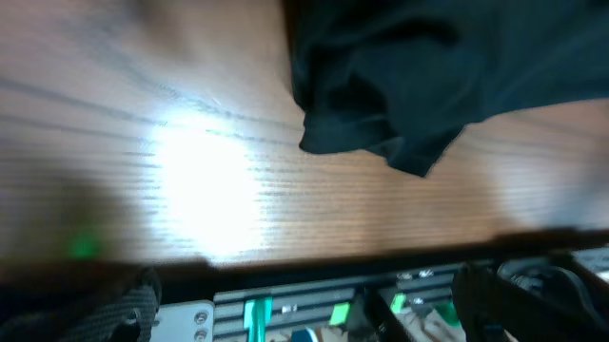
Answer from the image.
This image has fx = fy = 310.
(1) is the black garment at 411,66 on the gripper's right side
Reply YES or NO.
Solution: YES.
(2) i need the depth for the black garment at 411,66
(in centimetres) Round it. Tell me briefly.
Solution: About 21cm.
